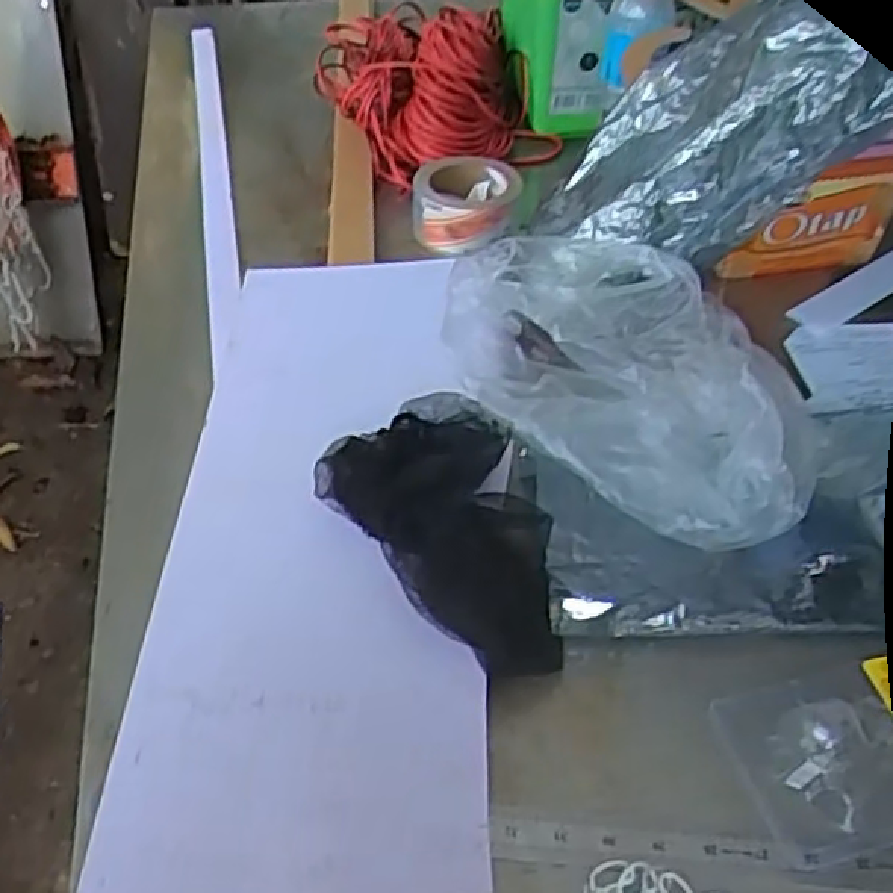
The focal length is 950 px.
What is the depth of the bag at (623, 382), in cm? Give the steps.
Edge pixels: (458, 259), (807, 510)
Actual size ≈ 30.5 cm
Size in the image = √((807 − 458)² + (510 − 259)²) = 430 px
Distance = focal length × actual size / size in the image = 950 × 30.5 / 430 = 67.4 cm
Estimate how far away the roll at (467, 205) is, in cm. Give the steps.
Edge pixels: (411, 189), (522, 189)
Actual size ≈ 10.5 cm
Size in the image = 522 − 411 = 111 px
Distance = focal length × actual size / size in the image = 950 × 10.5 / 111 = 89.9 cm
